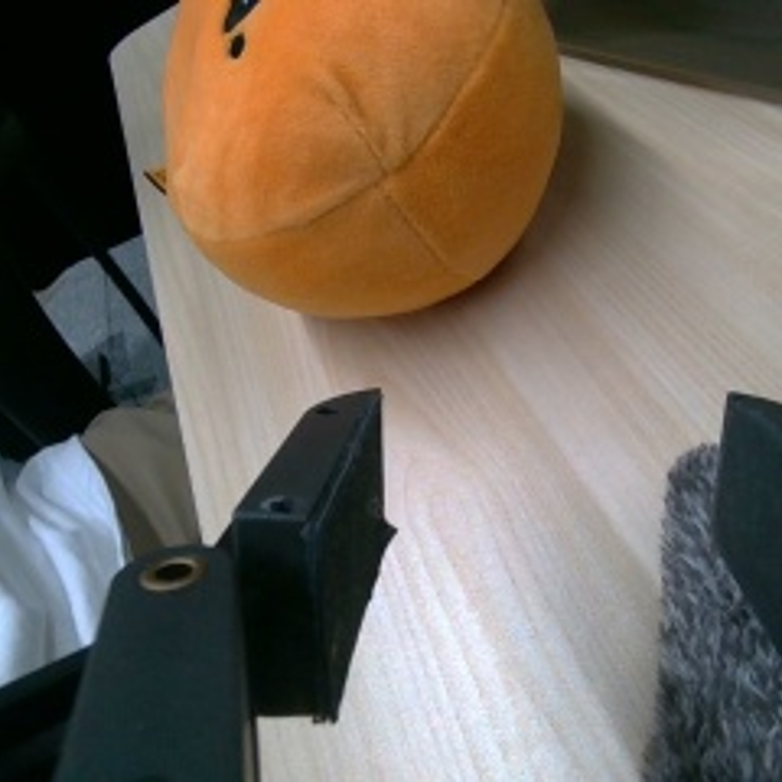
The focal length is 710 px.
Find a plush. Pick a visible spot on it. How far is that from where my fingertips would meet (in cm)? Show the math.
Where the fingertips would meet: at (537, 432), depth ~ 11.2 cm
Plush: at (363, 112), depth ~ 16.4 cm
Forward = object depth - fingertip depth = 16.4 - 11.2 = 5.2 cm
Right of the fingertips ~ -3.6 cm
Down from the fingertips ~ -7.1 cm
Total distance = sqrt(forward**2 + right**2 + down**2) = sqrt(5.2**2 + (-3.6)**2 + (-7.1)**2) = 9.5 cm
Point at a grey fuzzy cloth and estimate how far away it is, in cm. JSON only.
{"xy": [738, 731], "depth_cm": 11.9}
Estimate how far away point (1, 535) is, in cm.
32.2
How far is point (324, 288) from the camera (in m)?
0.193
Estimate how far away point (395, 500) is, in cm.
19.8
